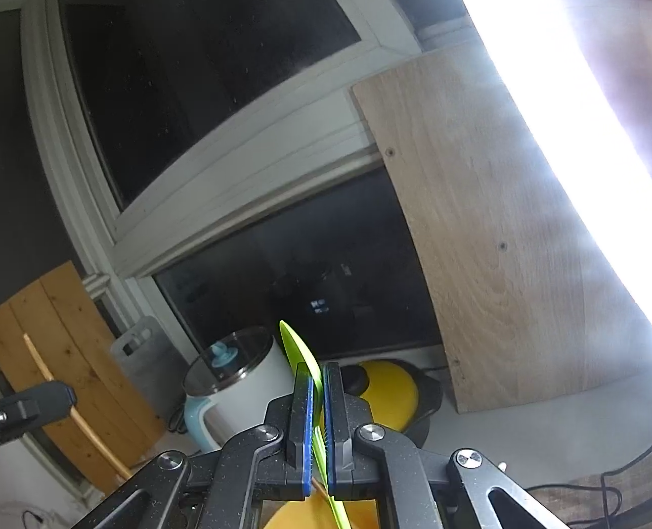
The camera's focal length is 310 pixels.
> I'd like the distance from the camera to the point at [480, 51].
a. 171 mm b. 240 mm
b
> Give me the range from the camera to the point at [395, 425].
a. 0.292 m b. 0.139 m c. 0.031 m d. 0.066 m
a
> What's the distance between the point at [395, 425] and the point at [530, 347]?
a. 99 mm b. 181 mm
b
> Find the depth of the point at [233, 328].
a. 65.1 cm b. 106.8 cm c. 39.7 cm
a
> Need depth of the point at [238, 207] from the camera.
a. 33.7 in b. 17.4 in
b
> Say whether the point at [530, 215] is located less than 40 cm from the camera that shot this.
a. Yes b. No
a
